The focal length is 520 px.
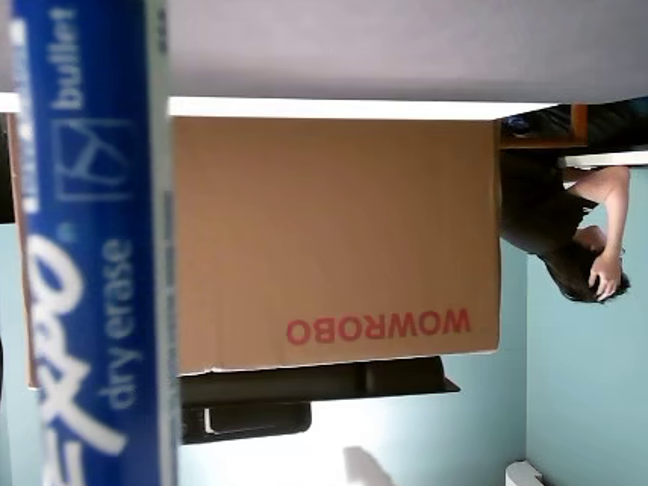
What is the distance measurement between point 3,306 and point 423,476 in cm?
242.4

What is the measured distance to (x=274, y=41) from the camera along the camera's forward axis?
13.9 centimetres

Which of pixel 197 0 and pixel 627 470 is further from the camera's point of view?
pixel 627 470

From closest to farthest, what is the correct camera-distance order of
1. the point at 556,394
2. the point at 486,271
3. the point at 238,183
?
the point at 238,183 → the point at 486,271 → the point at 556,394

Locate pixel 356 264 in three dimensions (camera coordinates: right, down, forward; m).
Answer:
(0.028, 0.018, 0.451)

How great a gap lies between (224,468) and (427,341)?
9.014 feet

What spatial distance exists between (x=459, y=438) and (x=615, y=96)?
313.9 centimetres

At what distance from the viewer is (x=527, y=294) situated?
295.9 centimetres

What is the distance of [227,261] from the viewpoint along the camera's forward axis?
1.411 feet

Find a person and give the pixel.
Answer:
(576,232)

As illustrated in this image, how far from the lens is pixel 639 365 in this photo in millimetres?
2259

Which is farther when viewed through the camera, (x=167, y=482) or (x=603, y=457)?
(x=603, y=457)

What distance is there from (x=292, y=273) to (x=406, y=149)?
0.14m

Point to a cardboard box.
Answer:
(327,232)

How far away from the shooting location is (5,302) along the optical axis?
8.400 ft

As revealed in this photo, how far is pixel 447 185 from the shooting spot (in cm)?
45.7

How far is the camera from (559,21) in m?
0.13

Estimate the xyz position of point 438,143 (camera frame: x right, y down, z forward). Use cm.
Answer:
(9.7, -8.5, 44.9)

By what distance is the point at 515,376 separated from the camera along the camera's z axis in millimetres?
3044
